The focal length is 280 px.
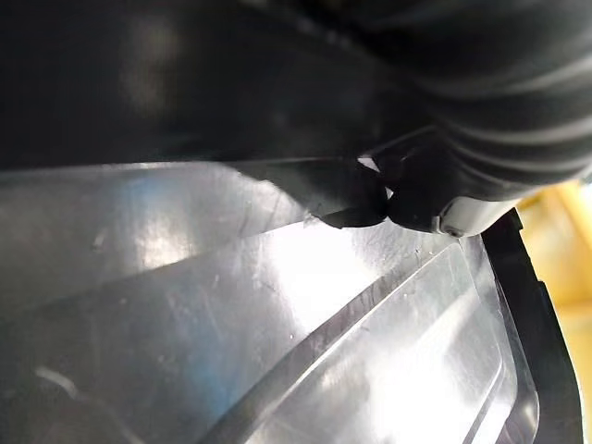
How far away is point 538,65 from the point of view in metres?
0.045

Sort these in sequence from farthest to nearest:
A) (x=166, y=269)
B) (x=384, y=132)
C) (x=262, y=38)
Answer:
(x=384, y=132) → (x=166, y=269) → (x=262, y=38)

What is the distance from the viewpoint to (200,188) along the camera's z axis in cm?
8.0

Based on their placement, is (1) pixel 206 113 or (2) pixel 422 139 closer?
(1) pixel 206 113

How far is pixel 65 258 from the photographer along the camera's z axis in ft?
0.202

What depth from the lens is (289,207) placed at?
0.099 m

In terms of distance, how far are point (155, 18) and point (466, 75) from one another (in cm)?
5.0

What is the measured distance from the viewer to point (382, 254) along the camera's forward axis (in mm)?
128

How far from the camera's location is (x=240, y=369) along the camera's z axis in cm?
8.3

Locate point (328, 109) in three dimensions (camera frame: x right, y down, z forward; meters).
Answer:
(0.006, -0.032, 0.073)

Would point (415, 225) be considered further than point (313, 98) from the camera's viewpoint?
Yes

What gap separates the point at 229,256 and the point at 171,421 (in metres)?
0.043

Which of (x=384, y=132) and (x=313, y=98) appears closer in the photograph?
(x=313, y=98)

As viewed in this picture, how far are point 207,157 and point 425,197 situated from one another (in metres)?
0.076

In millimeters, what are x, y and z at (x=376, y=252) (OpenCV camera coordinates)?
(32, 10, 126)

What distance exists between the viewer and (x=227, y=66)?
51 mm

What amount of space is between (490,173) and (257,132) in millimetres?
62

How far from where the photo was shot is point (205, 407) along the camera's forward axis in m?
0.074

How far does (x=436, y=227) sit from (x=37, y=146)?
0.112 metres

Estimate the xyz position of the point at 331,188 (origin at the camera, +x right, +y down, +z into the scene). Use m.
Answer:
(0.010, -0.017, 0.108)

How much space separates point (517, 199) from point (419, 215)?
0.101 ft

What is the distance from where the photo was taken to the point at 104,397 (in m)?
0.061

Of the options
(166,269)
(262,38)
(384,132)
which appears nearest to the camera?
(262,38)
